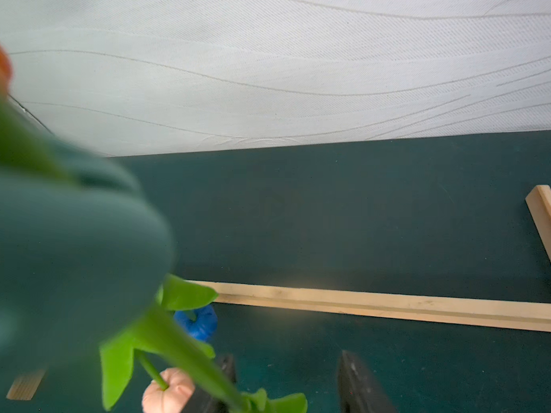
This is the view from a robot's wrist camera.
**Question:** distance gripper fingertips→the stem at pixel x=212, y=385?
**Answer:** About 0.034 m.

